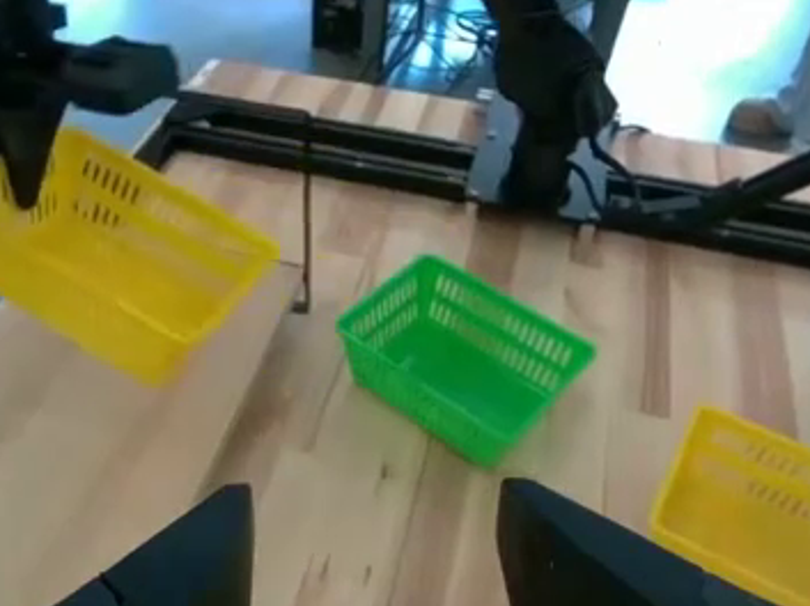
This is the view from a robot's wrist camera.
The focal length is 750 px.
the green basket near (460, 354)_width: 6.0 inches
